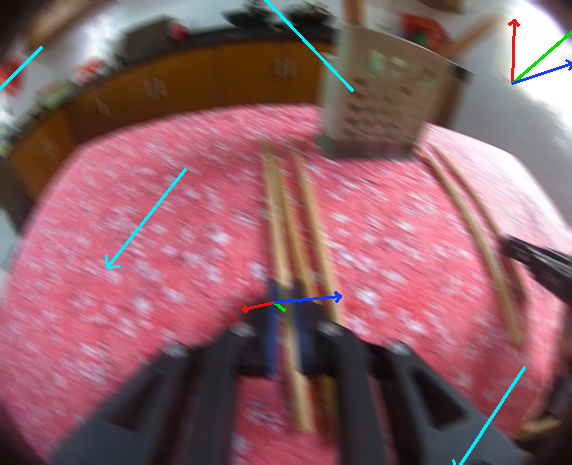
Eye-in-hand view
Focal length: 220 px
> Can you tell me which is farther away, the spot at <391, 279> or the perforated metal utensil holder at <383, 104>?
perforated metal utensil holder at <383, 104>
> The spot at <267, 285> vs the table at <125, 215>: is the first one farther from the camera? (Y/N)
N
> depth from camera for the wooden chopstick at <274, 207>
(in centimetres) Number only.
16.3
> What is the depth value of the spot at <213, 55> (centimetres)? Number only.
83.9
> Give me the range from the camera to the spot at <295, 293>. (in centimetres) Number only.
10.5
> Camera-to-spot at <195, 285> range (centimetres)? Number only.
12.7
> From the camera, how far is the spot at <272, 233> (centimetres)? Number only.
15.1
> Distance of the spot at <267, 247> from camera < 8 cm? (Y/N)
N
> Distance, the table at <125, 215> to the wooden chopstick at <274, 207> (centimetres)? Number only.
13.6
